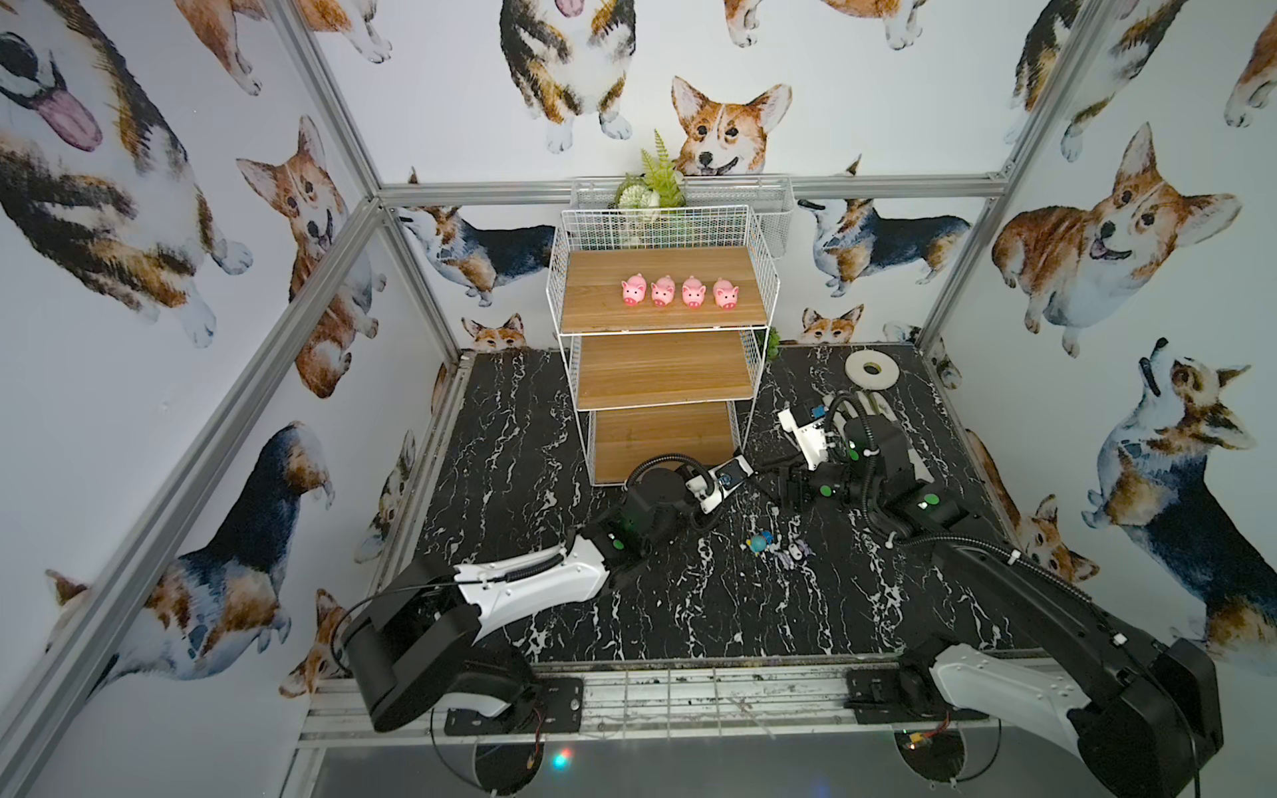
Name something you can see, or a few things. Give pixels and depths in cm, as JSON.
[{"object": "black purple kuromi figure", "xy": [797, 551], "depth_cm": 87.9}, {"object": "teal small toy figure", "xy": [757, 544], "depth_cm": 89.8}, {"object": "small potted green plant", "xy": [775, 335], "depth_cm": 105.9}, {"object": "white tape roll", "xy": [866, 368], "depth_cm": 119.4}]
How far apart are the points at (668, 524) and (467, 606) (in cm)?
25.8
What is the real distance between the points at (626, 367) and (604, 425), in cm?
25.1
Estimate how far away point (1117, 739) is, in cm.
41.4
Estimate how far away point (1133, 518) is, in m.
0.727
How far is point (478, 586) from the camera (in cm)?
47.1
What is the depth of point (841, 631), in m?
0.824
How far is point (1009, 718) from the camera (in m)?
0.553
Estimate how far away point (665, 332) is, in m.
0.698
